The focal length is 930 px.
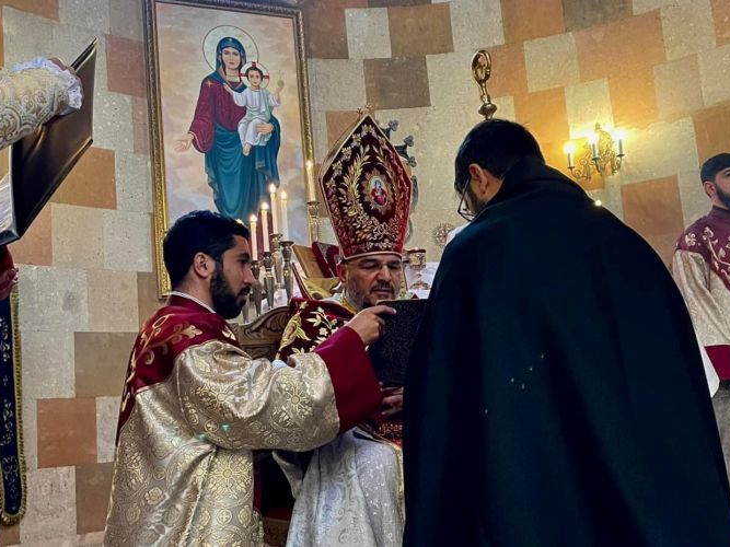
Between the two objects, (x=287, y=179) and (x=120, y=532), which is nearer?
(x=120, y=532)

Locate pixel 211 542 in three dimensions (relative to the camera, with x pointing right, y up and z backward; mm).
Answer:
(-515, -904, -3155)

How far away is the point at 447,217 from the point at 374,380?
5045mm

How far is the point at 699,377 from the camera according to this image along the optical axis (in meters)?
2.24

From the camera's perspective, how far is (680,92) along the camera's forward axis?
25.5 ft

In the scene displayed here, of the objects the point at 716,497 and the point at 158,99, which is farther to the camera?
the point at 158,99

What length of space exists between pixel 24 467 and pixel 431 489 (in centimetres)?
465

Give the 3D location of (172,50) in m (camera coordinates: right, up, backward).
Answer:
(-1.57, 1.81, -7.64)

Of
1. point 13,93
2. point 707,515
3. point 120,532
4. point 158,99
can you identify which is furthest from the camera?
point 158,99

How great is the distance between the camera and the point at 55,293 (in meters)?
6.62

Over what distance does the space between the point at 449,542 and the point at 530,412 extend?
13.2 inches

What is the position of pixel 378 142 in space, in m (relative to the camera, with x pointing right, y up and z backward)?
(0.06, 0.64, -4.57)

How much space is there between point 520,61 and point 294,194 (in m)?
2.45

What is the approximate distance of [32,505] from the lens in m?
6.13

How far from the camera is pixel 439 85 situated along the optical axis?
8.55 metres

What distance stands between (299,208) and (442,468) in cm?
590

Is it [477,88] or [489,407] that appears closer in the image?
[489,407]

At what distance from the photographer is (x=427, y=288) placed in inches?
195

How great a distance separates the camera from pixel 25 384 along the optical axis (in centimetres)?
633

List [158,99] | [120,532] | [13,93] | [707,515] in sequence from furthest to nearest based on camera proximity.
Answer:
[158,99], [120,532], [13,93], [707,515]

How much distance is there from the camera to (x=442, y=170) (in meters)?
8.38

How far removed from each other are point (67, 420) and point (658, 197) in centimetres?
495

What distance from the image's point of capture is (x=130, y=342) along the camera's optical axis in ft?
22.8
